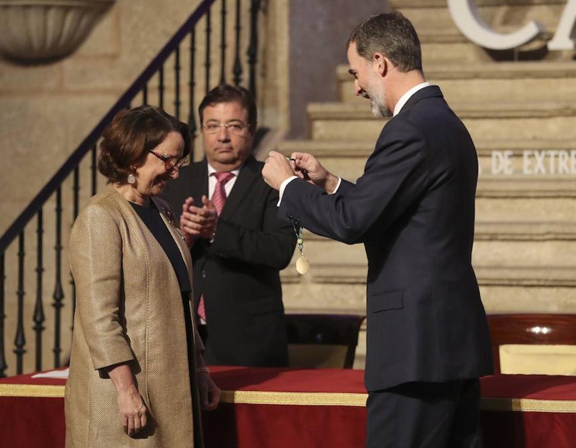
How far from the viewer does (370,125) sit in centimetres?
1295

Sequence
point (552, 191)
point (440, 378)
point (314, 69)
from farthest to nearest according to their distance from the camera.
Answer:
point (314, 69) → point (552, 191) → point (440, 378)

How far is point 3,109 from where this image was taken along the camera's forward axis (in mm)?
14672

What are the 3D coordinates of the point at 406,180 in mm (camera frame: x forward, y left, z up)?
(5305, -251, 92)

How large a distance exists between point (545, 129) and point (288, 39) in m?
1.91

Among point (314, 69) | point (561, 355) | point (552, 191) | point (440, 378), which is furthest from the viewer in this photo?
point (314, 69)

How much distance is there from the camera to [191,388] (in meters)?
5.92

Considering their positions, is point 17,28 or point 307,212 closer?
point 307,212

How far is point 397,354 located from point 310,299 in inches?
231

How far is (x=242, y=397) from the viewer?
6.34 m

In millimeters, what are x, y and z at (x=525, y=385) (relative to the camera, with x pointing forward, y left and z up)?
(6410, -609, -415)

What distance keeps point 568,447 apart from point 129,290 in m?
1.13

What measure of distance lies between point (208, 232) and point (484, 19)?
7.32m

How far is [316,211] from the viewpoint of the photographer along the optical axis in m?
5.46

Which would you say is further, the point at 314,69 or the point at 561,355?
the point at 314,69

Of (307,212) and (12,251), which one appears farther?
(12,251)

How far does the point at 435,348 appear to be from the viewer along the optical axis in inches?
212

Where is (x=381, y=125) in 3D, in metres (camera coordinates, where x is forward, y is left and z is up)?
(12.81, -0.48, 0.50)

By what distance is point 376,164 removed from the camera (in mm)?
5359

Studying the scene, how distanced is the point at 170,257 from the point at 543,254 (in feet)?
18.0

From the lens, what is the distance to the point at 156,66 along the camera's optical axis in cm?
1179

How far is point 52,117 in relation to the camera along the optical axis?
14555 mm

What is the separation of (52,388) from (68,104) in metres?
8.09
